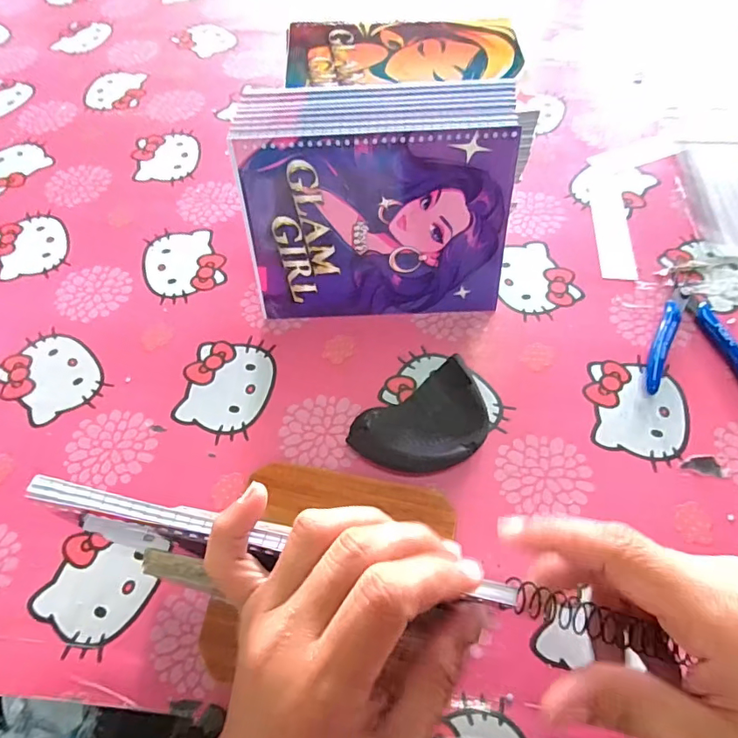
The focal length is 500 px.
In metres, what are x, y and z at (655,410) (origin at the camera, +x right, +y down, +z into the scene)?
(0.218, 0.032, 0.378)

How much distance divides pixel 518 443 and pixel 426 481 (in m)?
0.075

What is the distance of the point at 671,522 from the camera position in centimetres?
33.9

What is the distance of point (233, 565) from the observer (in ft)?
0.600

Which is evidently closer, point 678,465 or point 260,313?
point 678,465

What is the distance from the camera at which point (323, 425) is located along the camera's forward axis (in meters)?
0.380

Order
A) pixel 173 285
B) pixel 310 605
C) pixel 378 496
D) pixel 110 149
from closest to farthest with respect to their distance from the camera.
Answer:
pixel 310 605 → pixel 378 496 → pixel 173 285 → pixel 110 149

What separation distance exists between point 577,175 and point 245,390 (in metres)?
0.398

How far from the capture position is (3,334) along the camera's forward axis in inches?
16.60

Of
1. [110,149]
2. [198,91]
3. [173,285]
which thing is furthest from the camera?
[198,91]

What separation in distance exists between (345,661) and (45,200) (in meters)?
0.555

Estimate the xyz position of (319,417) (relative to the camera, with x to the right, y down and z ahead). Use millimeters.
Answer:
(-38, 38, 384)

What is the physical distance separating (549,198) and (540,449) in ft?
0.883

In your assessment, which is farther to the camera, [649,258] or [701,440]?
[649,258]

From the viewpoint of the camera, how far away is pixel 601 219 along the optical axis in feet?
1.563

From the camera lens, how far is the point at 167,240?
0.479 metres

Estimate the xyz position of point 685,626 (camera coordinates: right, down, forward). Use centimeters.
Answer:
(9.5, 7.7, 14.9)

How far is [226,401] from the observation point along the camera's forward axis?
390mm

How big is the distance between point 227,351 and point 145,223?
0.181 meters

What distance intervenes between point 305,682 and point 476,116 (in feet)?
1.133

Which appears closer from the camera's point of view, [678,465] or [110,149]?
[678,465]

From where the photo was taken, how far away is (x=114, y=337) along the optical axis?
0.425 meters

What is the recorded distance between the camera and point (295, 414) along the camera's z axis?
0.384 m
